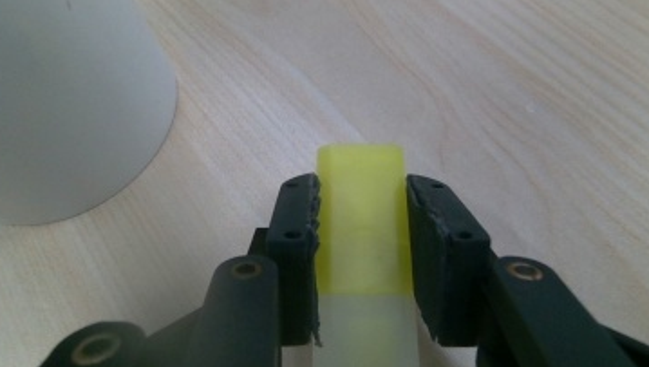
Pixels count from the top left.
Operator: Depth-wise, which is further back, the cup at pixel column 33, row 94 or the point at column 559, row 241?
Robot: the point at column 559, row 241
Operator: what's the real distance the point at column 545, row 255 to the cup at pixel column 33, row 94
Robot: 133 mm
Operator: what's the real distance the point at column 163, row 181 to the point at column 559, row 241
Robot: 121 mm
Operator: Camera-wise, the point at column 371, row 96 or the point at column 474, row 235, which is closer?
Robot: the point at column 474, row 235
